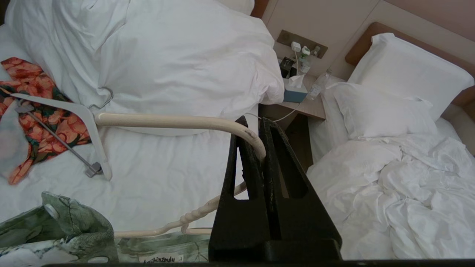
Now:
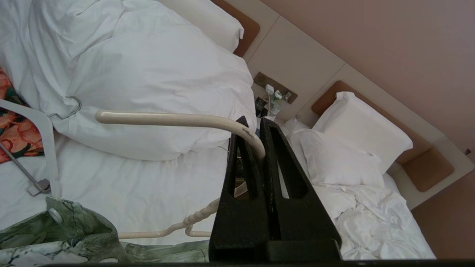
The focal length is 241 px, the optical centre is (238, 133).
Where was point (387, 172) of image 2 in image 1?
[442, 116]
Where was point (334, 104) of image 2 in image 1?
[371, 50]
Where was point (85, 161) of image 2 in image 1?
[126, 143]
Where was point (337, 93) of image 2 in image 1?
[373, 37]
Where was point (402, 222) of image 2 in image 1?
[460, 168]
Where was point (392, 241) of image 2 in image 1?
[447, 189]
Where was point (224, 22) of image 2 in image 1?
out of view
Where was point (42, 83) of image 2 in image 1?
[77, 79]
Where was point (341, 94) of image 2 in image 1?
[377, 37]
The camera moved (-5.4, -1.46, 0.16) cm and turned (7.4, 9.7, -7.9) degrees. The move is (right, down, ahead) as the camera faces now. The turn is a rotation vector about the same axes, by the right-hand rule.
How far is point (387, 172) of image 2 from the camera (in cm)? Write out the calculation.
Same point in image 1: (442, 116)
Lens distortion: small
With the camera's turn undone = (442, 116) rotated by (-7.4, -9.7, 7.9) degrees = (380, 170)
Shift in x = 380 - 387 = -7 px, too small to triangulate
Depth by eye ≈ 206.0 cm
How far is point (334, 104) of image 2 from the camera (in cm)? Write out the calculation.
Same point in image 1: (371, 50)
Lens distortion: small
With the camera's turn undone = (371, 50) rotated by (-7.4, -9.7, 7.9) degrees = (326, 103)
Shift in x = 326 - 334 = -8 px, too small to triangulate
Depth by eye ≈ 167.0 cm
